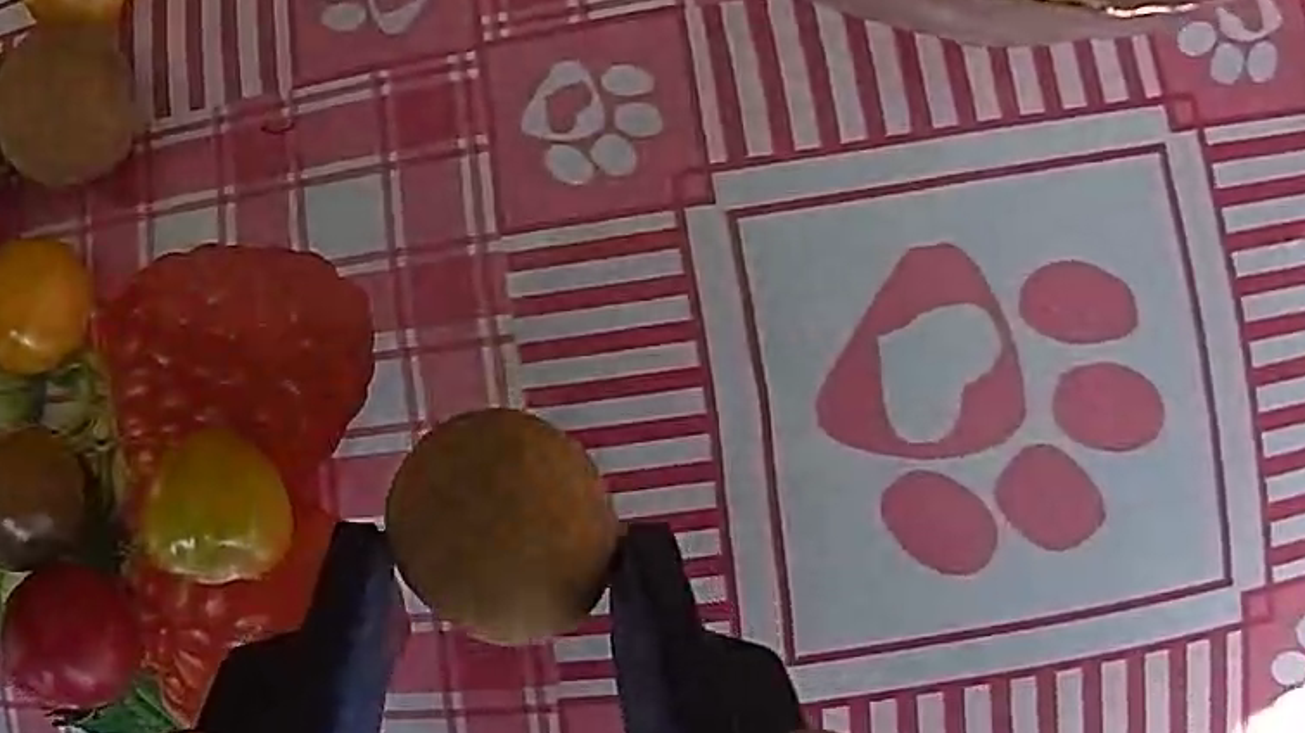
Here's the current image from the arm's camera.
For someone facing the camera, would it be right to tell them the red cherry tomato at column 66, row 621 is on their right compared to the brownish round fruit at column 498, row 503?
Yes.
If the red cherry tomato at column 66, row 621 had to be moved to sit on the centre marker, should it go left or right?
Right.
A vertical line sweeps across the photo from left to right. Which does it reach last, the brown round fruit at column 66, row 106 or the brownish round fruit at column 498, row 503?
The brownish round fruit.
